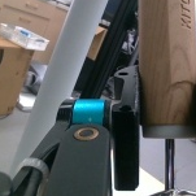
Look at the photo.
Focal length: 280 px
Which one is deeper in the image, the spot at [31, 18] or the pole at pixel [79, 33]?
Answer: The spot at [31, 18], by depth.
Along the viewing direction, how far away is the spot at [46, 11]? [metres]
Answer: It's roughly 2.98 m from the lens.
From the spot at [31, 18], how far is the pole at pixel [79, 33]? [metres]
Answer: It comes to 2.89 m.
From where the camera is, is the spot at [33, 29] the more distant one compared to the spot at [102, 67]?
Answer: Yes
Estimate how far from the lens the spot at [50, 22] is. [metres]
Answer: The camera is 3.08 m from the spot at [50, 22].
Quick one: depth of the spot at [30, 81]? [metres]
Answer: It's about 2.53 m away.
